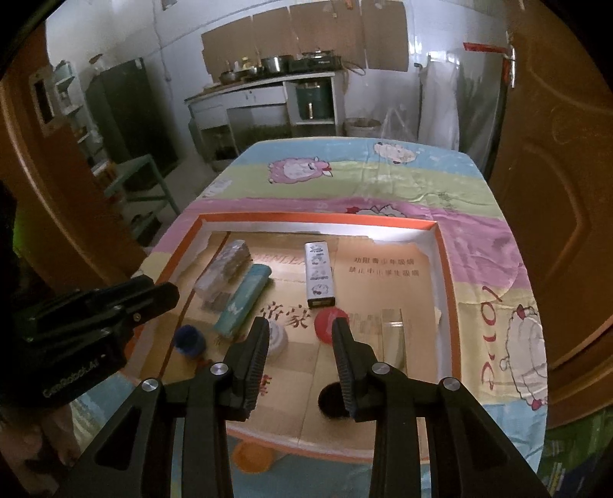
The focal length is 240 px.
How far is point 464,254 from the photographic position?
0.233m

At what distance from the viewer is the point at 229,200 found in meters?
0.371

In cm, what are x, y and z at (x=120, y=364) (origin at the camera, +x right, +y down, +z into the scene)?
(-8.0, 4.5, 7.4)

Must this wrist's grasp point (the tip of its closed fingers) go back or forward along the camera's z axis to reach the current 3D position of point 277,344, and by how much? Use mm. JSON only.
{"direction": "forward", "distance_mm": 56}

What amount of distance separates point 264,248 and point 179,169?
259.8 centimetres

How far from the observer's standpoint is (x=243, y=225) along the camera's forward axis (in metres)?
0.295

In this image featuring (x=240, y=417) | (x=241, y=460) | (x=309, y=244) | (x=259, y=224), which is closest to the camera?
(x=240, y=417)

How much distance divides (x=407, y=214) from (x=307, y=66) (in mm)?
1404

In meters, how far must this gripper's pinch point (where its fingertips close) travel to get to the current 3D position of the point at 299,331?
0.076

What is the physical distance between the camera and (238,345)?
95 mm

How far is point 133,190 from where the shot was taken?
6.402 feet

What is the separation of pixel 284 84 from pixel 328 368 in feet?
5.346

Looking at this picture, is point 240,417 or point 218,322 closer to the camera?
point 240,417

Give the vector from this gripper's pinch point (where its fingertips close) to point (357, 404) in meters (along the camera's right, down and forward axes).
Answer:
(0.017, 0.011, -0.062)

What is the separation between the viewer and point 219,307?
22.8 centimetres

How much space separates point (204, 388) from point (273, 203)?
305 millimetres

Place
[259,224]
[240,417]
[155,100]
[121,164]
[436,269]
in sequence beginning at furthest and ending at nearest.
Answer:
[155,100] → [121,164] → [259,224] → [436,269] → [240,417]

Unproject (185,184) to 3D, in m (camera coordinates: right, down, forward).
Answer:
(-1.087, -0.727, 1.935)

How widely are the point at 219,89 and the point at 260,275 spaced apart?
178.5cm

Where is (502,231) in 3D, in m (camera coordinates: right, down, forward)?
(0.287, -0.044, 0.248)

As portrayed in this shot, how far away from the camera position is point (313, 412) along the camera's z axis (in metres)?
0.157

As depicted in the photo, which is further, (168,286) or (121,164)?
(121,164)

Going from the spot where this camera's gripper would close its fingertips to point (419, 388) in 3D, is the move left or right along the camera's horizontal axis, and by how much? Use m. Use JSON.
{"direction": "right", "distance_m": 0.041}

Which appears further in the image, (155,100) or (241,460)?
(155,100)

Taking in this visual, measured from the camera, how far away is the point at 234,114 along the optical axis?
1554 millimetres

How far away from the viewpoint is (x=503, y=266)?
21.2 cm

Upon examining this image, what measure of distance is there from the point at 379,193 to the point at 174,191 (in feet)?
6.874
